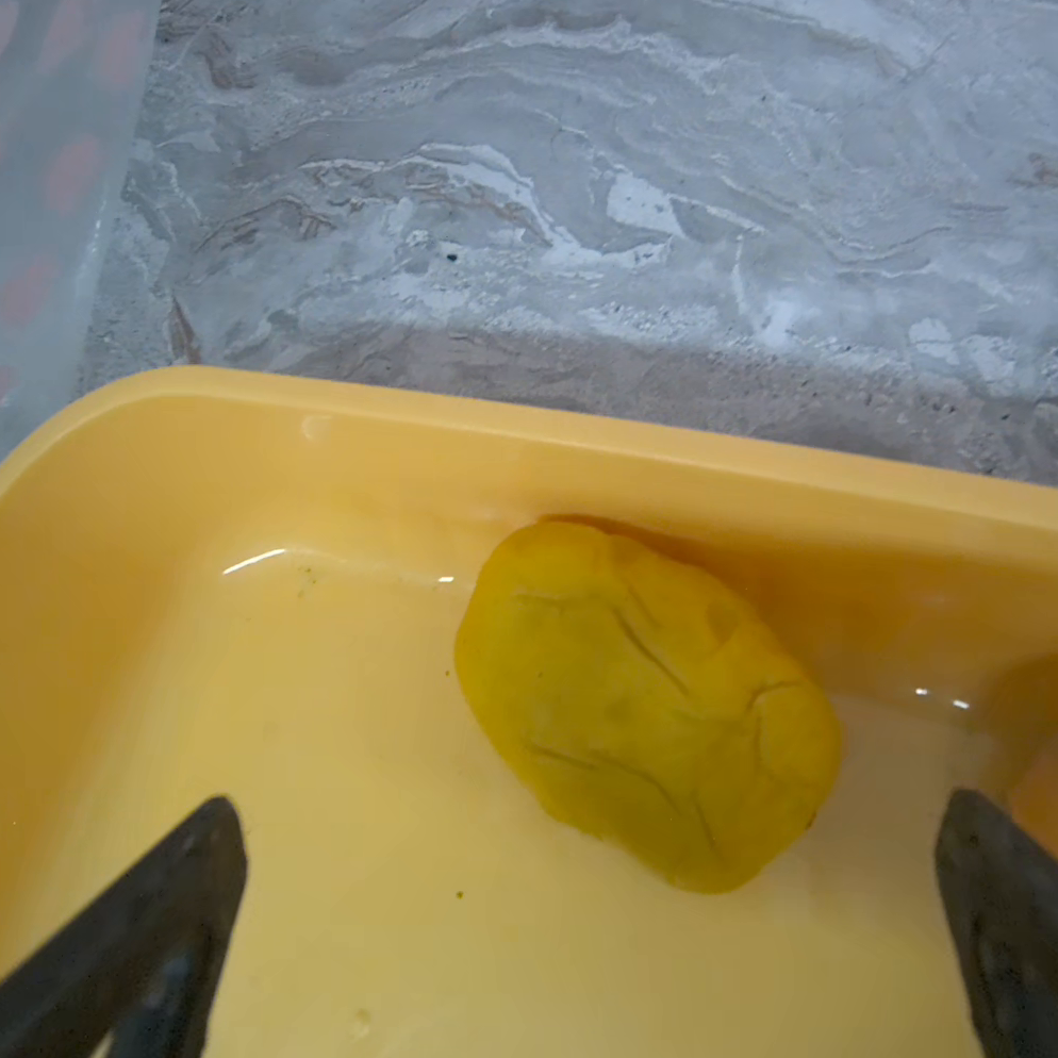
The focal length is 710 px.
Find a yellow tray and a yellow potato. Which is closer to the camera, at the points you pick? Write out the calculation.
Yellow tray: pixel (172, 628), depth ≈ 22.3 cm
Yellow potato: pixel (641, 698), depth ≈ 14.4 cm
Depths: 14.4 < 22.3
Answer: yellow potato
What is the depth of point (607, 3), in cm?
32.1
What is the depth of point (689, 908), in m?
0.170
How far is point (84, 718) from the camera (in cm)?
21.1
